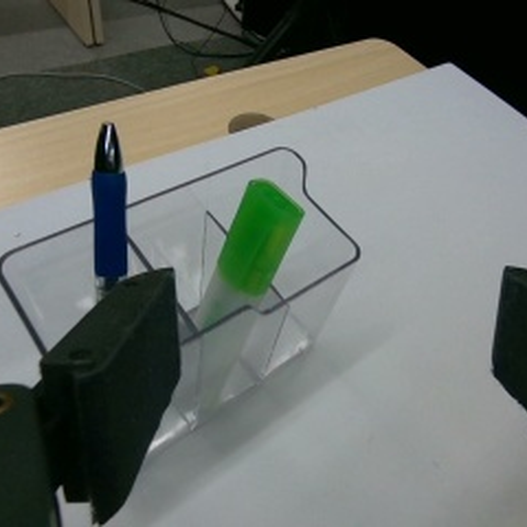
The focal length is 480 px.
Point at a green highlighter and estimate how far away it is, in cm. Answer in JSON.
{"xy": [271, 214], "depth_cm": 17.3}
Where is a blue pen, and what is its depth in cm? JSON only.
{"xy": [108, 178], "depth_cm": 16.0}
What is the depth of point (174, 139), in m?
0.387
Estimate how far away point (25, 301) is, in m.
0.154
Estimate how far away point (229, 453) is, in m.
0.231
